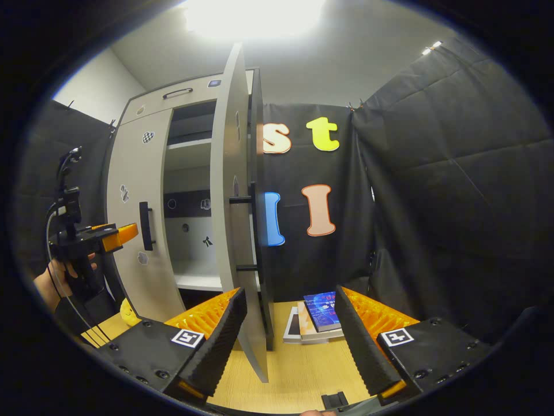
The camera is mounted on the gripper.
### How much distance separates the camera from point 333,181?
Point 333,181 sits about 1013 mm away.

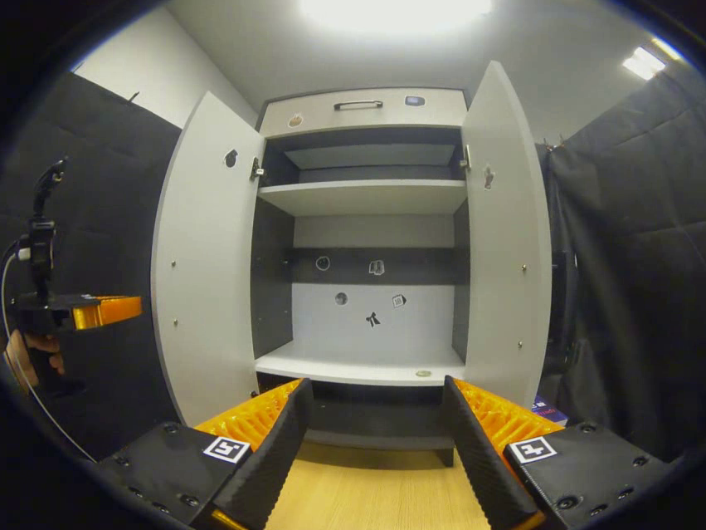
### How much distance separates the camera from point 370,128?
Point 370,128 sits about 512 mm away.

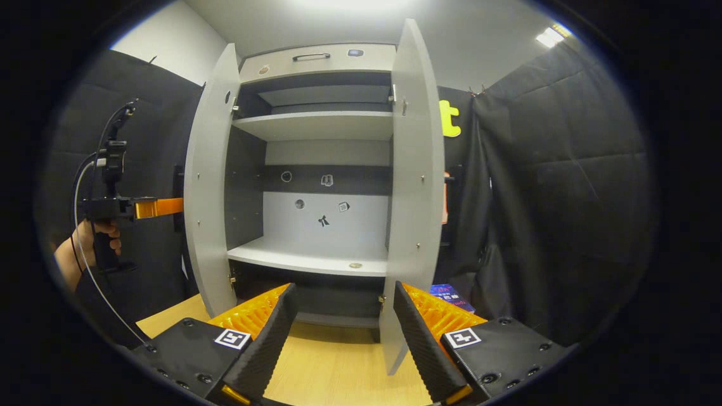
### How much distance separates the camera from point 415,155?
Point 415,155 sits about 291 mm away.

